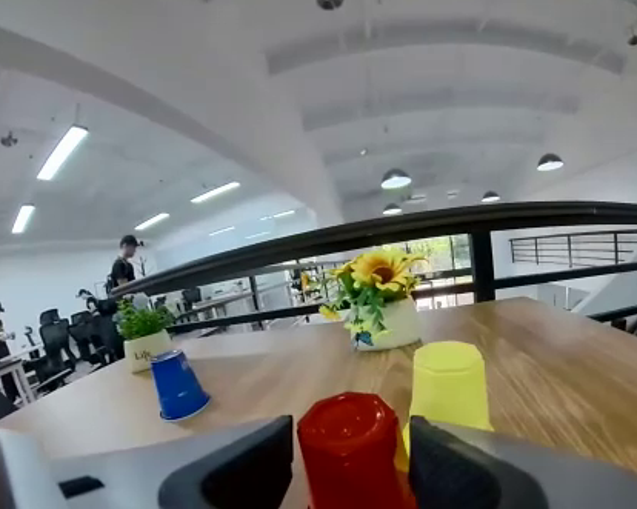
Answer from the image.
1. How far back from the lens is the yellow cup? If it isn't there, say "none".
113 millimeters from the camera.
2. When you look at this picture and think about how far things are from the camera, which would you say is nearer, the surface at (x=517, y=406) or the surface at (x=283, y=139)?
It looks like the surface at (x=517, y=406) is nearer.
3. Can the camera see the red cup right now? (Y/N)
Y
